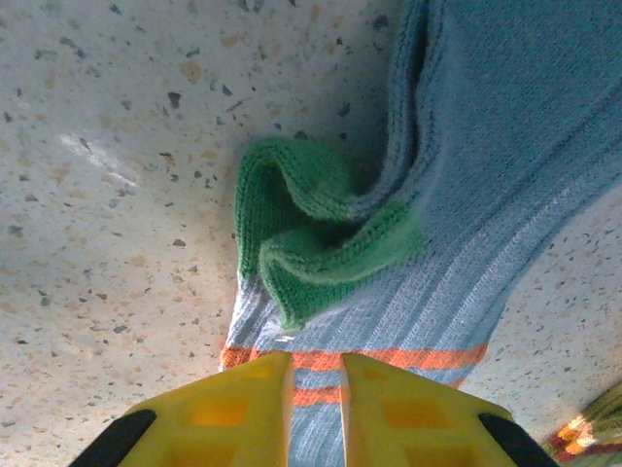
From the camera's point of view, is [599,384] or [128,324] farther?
[599,384]

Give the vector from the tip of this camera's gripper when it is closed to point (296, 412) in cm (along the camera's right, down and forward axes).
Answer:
(-0.6, 3.0, 4.2)

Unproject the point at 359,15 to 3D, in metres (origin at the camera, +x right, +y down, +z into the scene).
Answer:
(0.009, -0.043, 0.074)

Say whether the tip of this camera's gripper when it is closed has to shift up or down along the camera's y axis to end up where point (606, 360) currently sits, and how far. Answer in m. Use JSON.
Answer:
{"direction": "down", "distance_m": 0.027}

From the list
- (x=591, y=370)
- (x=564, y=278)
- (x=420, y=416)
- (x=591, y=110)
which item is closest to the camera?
(x=420, y=416)

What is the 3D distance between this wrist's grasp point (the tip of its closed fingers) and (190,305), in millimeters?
41

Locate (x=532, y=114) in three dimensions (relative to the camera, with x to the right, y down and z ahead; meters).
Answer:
(0.052, -0.028, 0.088)

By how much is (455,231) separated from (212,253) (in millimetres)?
65

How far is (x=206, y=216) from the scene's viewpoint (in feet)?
0.30

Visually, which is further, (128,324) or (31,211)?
(128,324)

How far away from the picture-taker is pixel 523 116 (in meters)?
0.09

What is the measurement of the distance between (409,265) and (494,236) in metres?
0.02

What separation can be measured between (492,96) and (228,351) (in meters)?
0.10

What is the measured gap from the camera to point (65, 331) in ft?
0.34

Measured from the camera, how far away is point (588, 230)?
0.408ft

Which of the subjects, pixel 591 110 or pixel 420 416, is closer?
pixel 420 416

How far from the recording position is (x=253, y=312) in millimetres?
106

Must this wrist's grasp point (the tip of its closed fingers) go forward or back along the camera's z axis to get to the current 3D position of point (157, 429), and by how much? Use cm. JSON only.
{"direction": "back", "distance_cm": 3.5}

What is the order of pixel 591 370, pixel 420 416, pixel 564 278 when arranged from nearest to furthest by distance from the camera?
1. pixel 420 416
2. pixel 564 278
3. pixel 591 370

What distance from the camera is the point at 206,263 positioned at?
0.330ft

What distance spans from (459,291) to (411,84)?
63mm

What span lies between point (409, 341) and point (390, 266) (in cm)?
3.5

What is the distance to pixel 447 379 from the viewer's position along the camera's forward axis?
13.8cm

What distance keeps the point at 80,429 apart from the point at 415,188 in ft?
0.45

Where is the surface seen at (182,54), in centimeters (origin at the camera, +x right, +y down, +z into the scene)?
(-2.5, -3.4, 7.2)

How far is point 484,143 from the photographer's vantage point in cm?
9.0

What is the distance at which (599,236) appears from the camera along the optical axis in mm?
127
